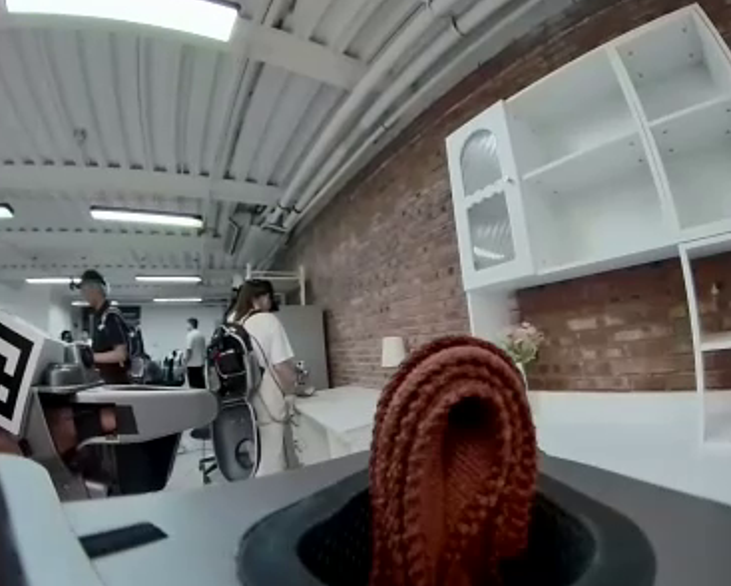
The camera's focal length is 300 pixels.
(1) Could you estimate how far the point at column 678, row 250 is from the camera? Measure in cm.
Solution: ~49.9 cm
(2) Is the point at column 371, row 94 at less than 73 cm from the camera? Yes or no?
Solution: no
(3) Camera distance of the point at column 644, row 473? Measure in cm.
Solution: ~41.3 cm
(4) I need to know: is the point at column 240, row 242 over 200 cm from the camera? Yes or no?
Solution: yes
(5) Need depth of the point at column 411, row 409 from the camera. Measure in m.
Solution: ~0.066 m
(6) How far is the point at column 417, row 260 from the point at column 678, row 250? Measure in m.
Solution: ~1.420 m
